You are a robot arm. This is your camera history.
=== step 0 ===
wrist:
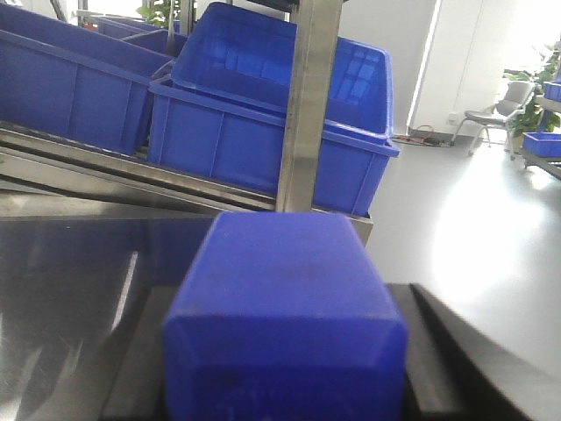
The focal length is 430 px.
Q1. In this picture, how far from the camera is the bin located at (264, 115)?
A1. Roughly 79.4 centimetres from the viewpoint.

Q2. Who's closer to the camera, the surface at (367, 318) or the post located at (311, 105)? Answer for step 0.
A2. The surface at (367, 318), it seems.

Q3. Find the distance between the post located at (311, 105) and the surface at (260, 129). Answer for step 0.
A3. It comes to 12.7 centimetres.

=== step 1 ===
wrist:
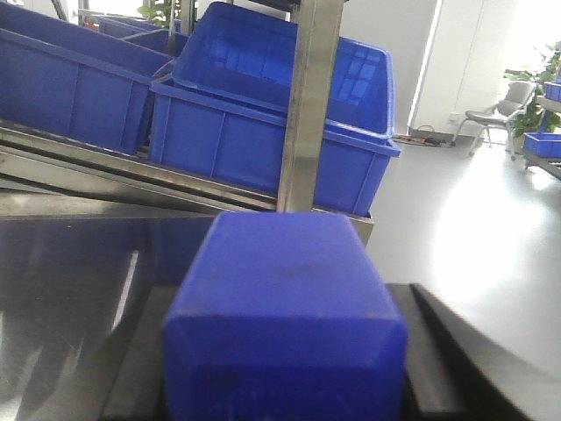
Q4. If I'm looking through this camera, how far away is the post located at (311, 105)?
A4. Around 72.4 centimetres.

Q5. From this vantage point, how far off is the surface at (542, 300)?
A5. About 202.4 centimetres from the camera.

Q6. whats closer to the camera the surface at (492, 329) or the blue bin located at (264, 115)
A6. It's the blue bin located at (264, 115).

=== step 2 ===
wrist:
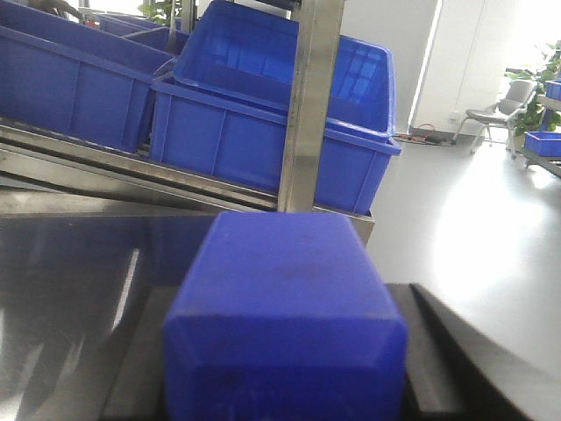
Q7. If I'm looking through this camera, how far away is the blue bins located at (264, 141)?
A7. 81.9 centimetres from the camera.

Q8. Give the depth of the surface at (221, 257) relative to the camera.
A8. 9.3 centimetres from the camera.

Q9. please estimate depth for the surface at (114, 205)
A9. I'd say 75.8 centimetres.

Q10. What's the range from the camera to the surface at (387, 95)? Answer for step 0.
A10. I'd say 91.5 centimetres.

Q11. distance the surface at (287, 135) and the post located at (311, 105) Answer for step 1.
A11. 6.7 centimetres

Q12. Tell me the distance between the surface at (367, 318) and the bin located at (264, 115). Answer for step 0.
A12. Somewhere around 74.2 centimetres.

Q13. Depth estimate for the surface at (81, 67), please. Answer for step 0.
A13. Depth: 82.7 centimetres.

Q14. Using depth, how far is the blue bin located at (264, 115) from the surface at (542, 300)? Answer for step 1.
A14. I'd say 186.4 centimetres.

